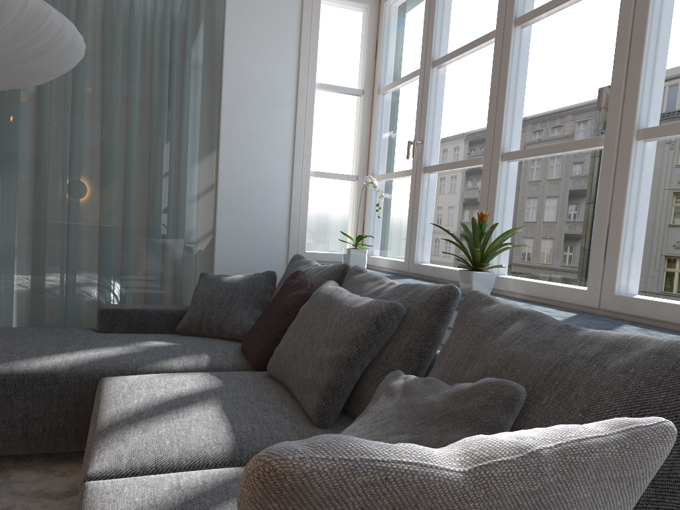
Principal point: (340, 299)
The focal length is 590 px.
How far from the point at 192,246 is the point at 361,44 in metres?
38.8

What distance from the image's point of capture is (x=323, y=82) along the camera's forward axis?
2981 centimetres

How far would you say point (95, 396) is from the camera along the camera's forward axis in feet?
6.98

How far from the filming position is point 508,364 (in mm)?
1244

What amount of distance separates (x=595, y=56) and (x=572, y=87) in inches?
53.7

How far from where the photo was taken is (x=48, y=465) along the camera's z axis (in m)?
2.35

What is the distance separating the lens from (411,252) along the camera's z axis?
3.15m

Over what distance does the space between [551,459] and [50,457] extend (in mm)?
2368

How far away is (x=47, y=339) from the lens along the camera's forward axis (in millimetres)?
2662

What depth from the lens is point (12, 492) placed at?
6.88 feet

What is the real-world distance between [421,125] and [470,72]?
24955 millimetres

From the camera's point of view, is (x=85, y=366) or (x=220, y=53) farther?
(x=220, y=53)

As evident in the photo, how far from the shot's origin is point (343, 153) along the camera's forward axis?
102 feet

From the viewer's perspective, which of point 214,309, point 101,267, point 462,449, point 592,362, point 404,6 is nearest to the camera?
point 462,449

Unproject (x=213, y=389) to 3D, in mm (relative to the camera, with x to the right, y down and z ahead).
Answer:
(-440, 314, 2045)

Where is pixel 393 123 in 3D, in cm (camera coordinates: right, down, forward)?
(321, -1054, 3529)

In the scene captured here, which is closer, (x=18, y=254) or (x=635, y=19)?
(x=635, y=19)

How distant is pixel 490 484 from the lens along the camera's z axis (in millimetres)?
545

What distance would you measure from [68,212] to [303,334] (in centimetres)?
186

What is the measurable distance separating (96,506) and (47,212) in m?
2.40

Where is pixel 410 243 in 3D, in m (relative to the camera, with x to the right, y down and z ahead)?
(0.38, -0.30, 3.17)

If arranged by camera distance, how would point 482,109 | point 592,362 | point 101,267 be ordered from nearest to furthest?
1. point 592,362
2. point 101,267
3. point 482,109

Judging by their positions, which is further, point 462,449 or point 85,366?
point 85,366
